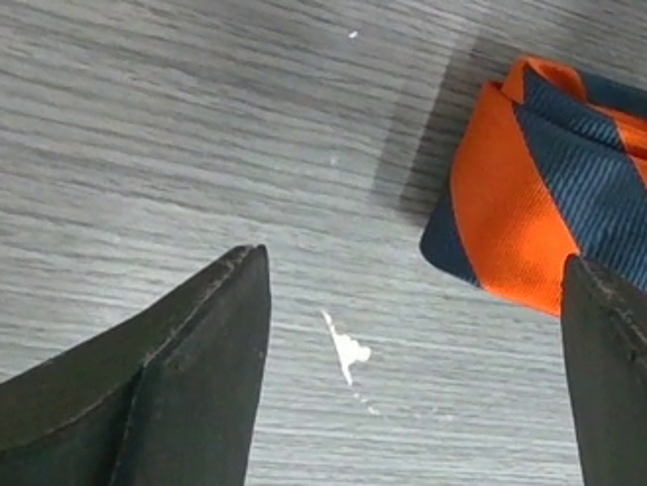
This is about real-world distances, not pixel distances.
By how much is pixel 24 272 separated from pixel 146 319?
0.096 m

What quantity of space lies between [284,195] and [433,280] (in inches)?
1.89

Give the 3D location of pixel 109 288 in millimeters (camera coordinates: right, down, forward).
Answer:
(-48, 10, 204)

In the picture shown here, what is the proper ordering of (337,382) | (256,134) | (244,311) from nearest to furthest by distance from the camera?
(244,311)
(256,134)
(337,382)

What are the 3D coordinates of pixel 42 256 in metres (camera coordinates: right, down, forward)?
(-0.061, 0.002, 0.197)

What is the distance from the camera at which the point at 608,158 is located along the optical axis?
0.562 feet

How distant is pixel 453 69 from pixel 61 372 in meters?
0.135

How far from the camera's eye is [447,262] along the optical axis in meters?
0.195

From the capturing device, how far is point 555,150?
174 mm

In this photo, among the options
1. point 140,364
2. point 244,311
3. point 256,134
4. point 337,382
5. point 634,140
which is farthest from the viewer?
point 337,382

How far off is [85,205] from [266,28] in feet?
0.183

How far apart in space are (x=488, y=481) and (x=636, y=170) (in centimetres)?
12.2

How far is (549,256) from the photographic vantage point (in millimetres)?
182

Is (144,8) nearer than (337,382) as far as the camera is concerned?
Yes

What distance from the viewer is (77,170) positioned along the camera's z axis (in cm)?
19.1

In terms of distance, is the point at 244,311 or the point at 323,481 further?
the point at 323,481

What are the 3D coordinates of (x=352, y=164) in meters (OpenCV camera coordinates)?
(0.008, -0.019, 0.206)

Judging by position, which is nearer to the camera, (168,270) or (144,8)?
(144,8)

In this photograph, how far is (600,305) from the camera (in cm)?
11.1

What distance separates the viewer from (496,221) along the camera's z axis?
0.184 metres

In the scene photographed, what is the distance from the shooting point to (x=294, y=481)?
239 mm

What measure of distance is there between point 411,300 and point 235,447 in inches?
4.16

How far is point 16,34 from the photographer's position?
0.178 metres
